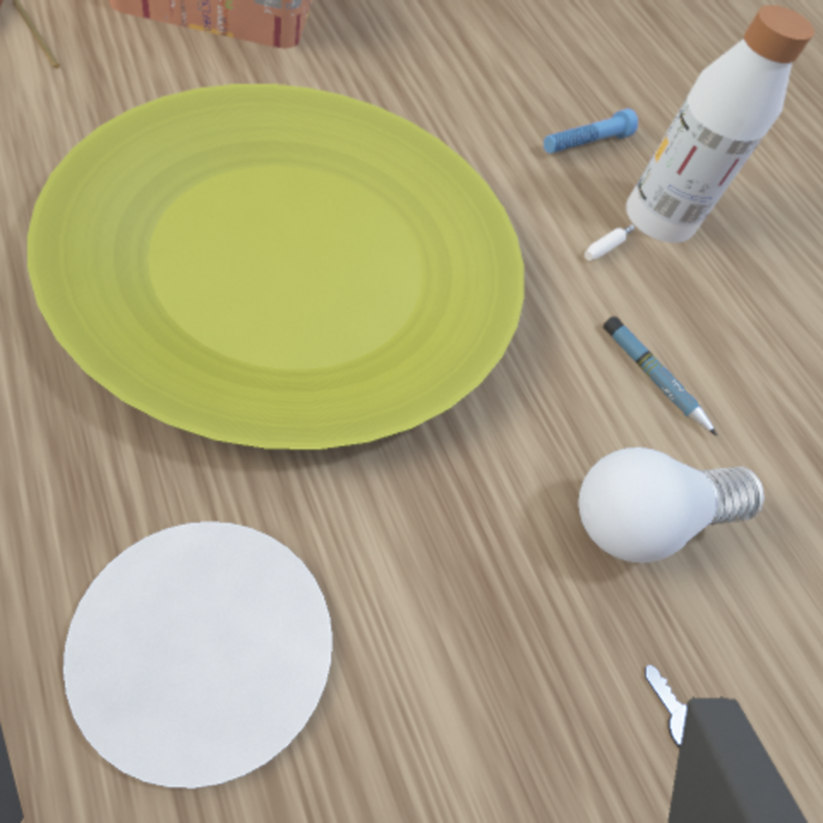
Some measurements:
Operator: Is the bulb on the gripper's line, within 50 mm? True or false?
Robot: false
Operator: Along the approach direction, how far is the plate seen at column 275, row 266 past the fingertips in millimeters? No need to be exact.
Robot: Still 323 mm.
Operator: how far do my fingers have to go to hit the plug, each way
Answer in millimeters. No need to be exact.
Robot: 127 mm to the right, 18 mm up and 384 mm forward in the gripper frame.
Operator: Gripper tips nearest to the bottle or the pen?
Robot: The pen is the nearer one.
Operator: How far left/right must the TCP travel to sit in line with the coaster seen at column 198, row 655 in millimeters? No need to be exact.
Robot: Probably 74 mm to the left.
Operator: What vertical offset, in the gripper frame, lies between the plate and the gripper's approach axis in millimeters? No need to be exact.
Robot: About 12 mm up.
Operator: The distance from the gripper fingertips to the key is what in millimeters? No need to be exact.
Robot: I'd put it at 259 mm.
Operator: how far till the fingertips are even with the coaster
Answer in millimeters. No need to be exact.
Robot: That'd be 159 mm.
